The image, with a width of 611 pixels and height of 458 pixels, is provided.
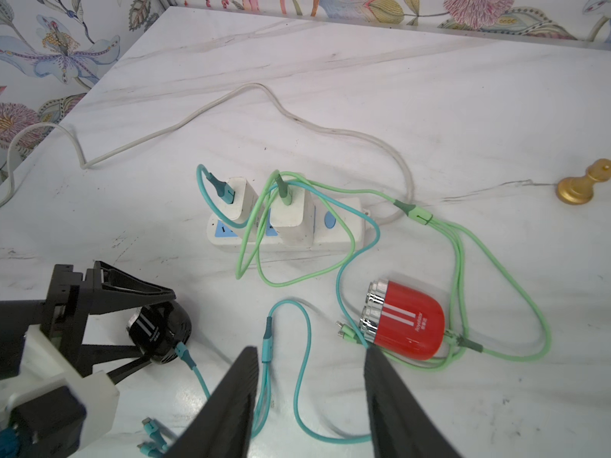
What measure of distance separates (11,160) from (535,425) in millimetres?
863

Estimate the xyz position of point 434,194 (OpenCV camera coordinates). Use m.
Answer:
(0.153, -0.038, 0.297)

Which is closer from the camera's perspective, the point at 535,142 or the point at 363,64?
the point at 535,142

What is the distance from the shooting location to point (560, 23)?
343mm

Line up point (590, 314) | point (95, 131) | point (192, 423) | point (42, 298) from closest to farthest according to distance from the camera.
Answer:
point (192, 423) < point (590, 314) < point (42, 298) < point (95, 131)

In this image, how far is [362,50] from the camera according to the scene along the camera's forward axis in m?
0.413

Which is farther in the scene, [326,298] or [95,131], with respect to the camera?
[95,131]

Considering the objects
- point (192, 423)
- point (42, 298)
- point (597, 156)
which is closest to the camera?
point (192, 423)

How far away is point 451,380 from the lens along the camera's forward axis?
0.232 m

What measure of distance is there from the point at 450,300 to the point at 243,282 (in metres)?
0.226

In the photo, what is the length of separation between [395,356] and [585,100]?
1.194ft

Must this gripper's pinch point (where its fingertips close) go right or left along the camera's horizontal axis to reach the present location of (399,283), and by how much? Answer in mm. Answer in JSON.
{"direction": "right", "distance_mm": 97}

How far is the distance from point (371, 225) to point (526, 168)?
0.186 m

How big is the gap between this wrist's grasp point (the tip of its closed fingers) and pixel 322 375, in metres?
0.184

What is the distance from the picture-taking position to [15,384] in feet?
0.529

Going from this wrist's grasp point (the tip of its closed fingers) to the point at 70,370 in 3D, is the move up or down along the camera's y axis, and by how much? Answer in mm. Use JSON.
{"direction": "down", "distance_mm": 41}

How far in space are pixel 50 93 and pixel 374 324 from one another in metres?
0.761

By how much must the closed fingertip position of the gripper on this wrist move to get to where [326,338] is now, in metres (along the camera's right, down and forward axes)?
(0.019, 0.058, 0.172)

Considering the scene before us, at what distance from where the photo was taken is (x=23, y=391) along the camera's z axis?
0.515 ft

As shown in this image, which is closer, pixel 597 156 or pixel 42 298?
pixel 597 156

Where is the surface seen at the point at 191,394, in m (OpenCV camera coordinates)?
(-0.121, 0.163, 0.281)

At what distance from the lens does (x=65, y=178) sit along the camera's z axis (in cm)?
46.5

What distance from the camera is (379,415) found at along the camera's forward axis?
0.082m

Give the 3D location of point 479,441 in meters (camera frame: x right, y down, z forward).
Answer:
(0.144, 0.163, 0.214)

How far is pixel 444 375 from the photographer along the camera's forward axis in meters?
0.235

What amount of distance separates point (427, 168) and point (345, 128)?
4.94 inches

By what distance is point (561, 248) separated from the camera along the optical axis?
24.8 centimetres
